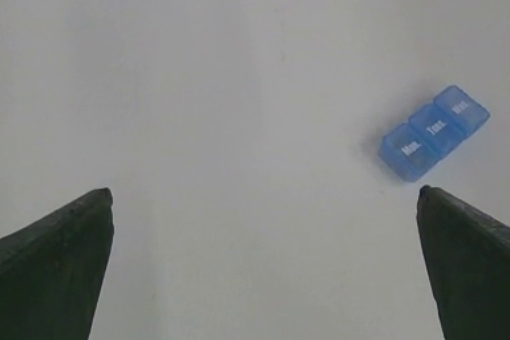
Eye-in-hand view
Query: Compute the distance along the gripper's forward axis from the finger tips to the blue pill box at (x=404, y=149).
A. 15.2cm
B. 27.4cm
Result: A
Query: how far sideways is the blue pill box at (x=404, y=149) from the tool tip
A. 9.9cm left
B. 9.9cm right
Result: B
